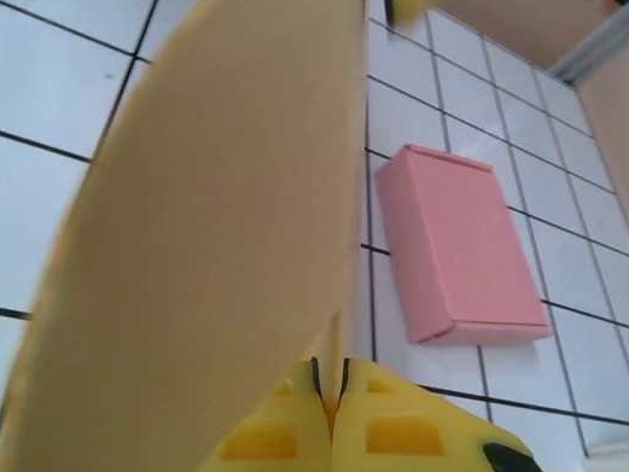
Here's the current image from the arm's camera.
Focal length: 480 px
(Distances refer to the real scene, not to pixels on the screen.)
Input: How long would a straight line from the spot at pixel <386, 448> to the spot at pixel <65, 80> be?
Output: ~31.8 cm
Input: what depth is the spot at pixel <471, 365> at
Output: 36.2 cm or so.
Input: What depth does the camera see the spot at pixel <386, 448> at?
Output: It's roughly 6.9 cm from the lens.
